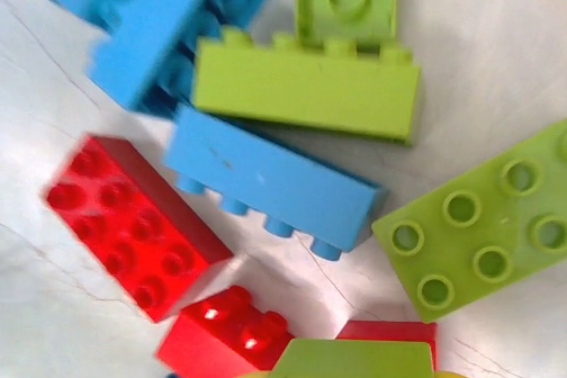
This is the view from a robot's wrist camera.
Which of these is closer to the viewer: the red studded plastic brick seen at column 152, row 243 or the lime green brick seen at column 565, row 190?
The lime green brick is nearer the lens.
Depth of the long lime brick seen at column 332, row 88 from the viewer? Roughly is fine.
It's 12cm away.
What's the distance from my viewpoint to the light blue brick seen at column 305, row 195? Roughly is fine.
It's roughly 12cm from the lens.
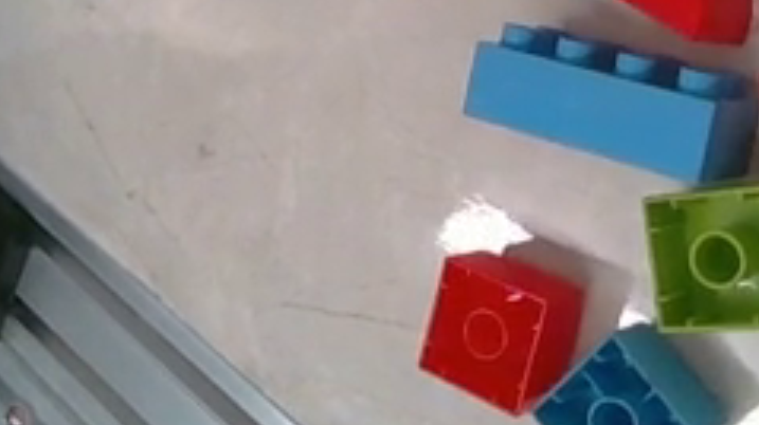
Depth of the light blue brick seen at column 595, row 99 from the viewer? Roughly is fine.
It's 29cm away.
